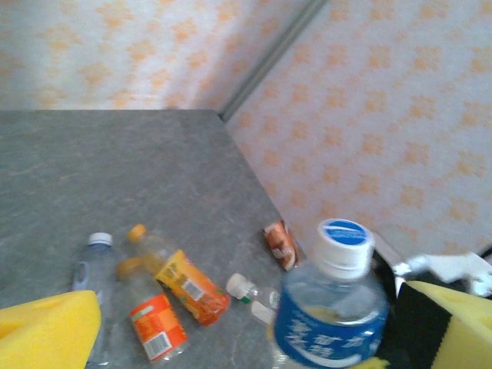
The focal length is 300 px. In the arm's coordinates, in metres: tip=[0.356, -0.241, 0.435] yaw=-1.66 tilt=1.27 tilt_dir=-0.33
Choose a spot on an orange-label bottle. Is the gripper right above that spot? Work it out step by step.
Orange-label bottle: at (202, 297)
Going straight down, the gripper lands: below the image
Offset right in the image ~ 0.174 m
Offset up in the image ~ 0.154 m
Image right, in the arm's axes = (cos(yaw), sin(yaw)) = (cos(-1.66), sin(-1.66)) = (-0.089, -0.996)
Image up, in the arm's axes = (-sin(yaw), cos(yaw)) = (0.996, -0.089)
Move = offset right * image right + offset up * image up = 0.174 * (-0.089, -0.996) + 0.154 * (0.996, -0.089) = (0.138, -0.187) m
New position = tip + move = (0.356, -0.241) + (0.138, -0.187) = (0.494, -0.428) m
Length of the move = sqrt(0.138**2 + (-0.187)**2) = 0.232 m
Lined up (within 0.02 m)? 0.232 >= 0.02, so no
